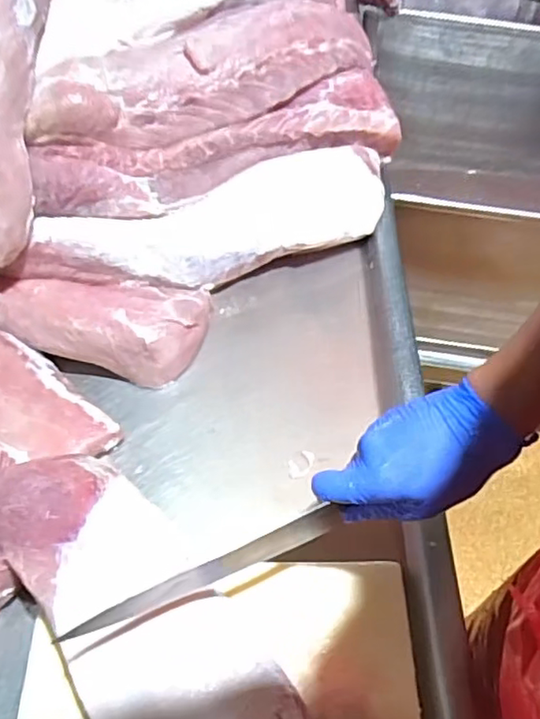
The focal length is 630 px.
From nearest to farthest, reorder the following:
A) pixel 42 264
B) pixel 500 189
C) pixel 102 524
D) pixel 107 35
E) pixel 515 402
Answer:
pixel 515 402, pixel 102 524, pixel 42 264, pixel 107 35, pixel 500 189

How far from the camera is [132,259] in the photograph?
0.713 m

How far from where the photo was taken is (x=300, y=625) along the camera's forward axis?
50.0 cm

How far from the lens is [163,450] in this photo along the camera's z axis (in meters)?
0.636

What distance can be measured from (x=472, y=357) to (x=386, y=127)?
628mm

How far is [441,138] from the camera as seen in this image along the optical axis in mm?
1680

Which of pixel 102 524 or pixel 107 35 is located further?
pixel 107 35

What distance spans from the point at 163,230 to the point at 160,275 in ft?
0.170

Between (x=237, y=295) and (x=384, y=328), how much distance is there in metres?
0.188

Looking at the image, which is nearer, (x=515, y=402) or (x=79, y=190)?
(x=515, y=402)

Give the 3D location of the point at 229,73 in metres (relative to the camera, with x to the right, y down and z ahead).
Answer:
(-0.045, -0.322, 0.766)

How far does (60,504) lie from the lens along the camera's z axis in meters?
0.500

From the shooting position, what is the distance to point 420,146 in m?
1.703

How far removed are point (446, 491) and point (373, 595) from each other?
0.150 meters

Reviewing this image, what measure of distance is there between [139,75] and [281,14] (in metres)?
0.205

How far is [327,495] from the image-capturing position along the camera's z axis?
43.1cm

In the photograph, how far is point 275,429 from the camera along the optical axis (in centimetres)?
65.1

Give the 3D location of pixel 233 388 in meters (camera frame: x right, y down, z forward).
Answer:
(-0.039, 0.034, 0.691)

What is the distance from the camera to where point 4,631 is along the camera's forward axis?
0.526 m

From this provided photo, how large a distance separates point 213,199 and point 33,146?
19.6 cm

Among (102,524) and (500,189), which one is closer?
(102,524)

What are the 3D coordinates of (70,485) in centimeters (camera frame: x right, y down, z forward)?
(-16.3, 10.4, 50.9)

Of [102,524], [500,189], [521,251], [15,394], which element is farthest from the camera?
[500,189]
